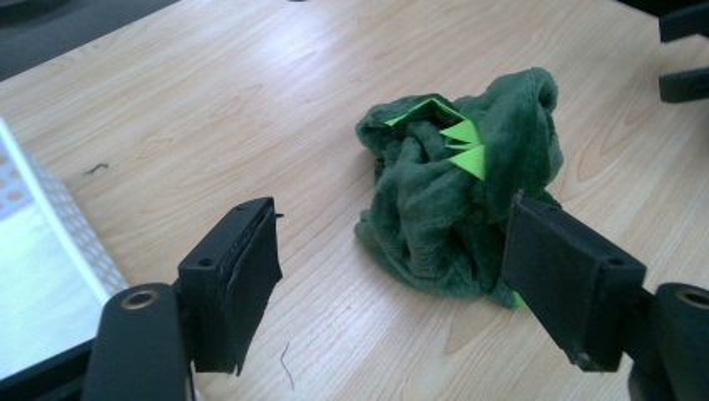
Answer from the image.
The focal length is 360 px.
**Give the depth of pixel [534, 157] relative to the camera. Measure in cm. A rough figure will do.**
18

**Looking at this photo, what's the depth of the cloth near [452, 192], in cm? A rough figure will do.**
19

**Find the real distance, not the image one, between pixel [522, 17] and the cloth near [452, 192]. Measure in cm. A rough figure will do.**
33

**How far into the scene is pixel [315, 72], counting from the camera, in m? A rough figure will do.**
0.36

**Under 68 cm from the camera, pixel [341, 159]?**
Yep.

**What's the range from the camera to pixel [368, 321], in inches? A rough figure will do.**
9

